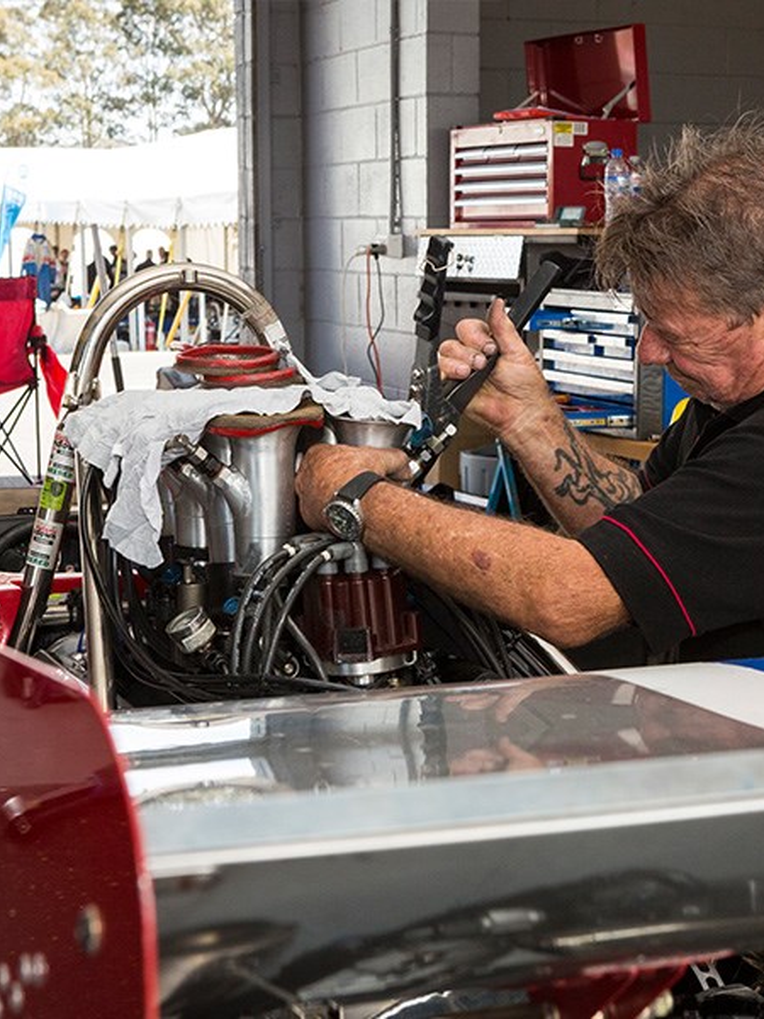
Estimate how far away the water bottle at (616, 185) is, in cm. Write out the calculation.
Endpoints: (616, 148), (608, 221)
True size ≈ 28.3 cm
Size in pixels = √((616 − 608)² + (221 − 148)²) = 73 px
Focal length ≈ 1600 px
Distance = focal length × true size / size in pixels = 1600 × 28.3 / 73 = 620.3 cm
